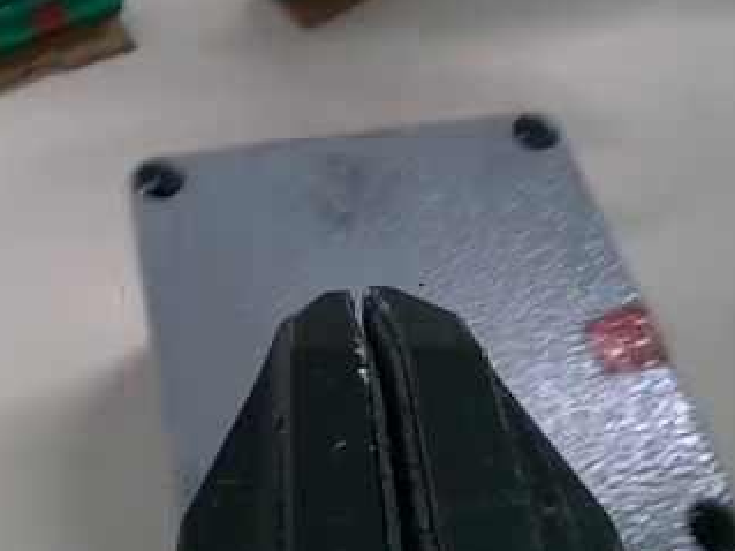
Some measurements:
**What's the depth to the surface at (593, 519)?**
6.7 centimetres

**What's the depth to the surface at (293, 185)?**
14.1 centimetres

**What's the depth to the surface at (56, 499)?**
16.0 centimetres

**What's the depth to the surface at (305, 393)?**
7.3 centimetres

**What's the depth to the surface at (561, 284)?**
13.8 centimetres

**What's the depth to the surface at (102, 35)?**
22.5 centimetres

